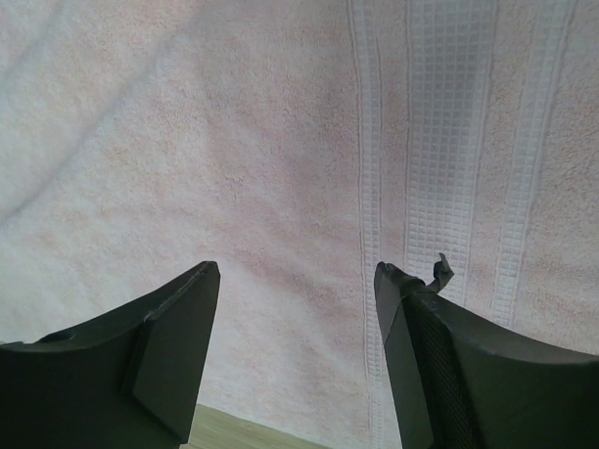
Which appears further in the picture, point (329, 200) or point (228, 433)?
point (228, 433)

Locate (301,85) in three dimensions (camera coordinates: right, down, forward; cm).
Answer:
(0.1, -6.6, 18.1)

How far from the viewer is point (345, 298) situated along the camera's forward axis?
22.6cm

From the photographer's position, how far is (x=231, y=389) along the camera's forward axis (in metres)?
0.313

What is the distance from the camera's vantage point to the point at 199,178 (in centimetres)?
22.8

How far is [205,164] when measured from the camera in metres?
0.222

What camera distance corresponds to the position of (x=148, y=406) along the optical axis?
0.085 m

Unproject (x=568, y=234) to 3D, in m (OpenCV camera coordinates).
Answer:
(0.115, 0.004, 0.161)

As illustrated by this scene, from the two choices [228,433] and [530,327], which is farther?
[228,433]

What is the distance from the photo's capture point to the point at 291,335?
0.845 ft

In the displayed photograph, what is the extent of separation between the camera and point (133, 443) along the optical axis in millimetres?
81

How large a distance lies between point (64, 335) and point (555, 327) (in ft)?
0.665

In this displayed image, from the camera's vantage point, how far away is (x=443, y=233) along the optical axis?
0.183m

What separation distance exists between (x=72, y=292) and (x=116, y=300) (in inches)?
2.25

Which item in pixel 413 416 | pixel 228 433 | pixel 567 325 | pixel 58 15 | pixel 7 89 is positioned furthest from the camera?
pixel 228 433

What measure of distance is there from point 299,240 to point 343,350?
80 millimetres

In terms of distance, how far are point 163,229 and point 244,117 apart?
0.104 meters

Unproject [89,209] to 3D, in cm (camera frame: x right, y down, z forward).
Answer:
(-15.4, -1.1, 28.0)

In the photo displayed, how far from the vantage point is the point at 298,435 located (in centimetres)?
30.2

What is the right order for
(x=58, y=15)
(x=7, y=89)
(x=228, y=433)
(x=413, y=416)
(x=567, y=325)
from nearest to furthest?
1. (x=413, y=416)
2. (x=567, y=325)
3. (x=58, y=15)
4. (x=7, y=89)
5. (x=228, y=433)

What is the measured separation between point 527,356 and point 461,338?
16 mm

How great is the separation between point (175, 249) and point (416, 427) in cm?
20.3

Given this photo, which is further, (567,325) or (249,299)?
(249,299)
